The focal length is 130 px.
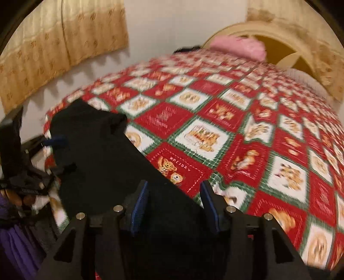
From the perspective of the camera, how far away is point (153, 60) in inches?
27.24

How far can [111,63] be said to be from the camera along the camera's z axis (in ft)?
3.903

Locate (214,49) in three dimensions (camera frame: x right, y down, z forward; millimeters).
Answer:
(429, -1022, 1050)

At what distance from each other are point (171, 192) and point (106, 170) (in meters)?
0.104

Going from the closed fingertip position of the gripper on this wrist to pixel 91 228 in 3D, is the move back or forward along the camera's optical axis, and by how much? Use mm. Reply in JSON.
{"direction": "back", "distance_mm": 72}

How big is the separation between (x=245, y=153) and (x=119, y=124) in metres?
0.238

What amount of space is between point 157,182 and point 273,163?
0.602 feet

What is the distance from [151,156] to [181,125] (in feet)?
0.290

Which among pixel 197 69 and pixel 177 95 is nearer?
pixel 177 95

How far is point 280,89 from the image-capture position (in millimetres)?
427

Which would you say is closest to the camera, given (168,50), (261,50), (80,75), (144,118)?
(144,118)

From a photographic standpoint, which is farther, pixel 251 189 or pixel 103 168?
pixel 103 168

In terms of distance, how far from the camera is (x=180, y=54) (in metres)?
0.844

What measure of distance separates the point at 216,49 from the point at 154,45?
91.2cm

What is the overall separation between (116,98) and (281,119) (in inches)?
18.68

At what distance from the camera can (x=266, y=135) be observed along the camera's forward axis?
0.222 meters

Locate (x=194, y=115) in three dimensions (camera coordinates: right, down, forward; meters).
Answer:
(0.044, -0.070, 0.271)

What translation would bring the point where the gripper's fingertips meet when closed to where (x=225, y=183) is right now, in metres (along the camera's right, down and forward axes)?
(0.069, 0.012, 0.038)

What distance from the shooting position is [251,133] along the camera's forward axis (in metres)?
0.229

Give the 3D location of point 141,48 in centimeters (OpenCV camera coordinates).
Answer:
(-42.1, -129.2, 132.4)

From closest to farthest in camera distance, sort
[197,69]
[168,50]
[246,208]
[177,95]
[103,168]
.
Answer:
[246,208] < [103,168] < [177,95] < [197,69] < [168,50]

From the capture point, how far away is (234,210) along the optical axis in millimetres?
71

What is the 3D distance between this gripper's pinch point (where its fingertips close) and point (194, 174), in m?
0.058

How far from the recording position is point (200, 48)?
1476 millimetres

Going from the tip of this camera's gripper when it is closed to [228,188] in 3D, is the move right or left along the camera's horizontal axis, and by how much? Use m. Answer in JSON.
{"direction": "right", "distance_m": 0.071}

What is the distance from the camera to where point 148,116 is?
0.275 m
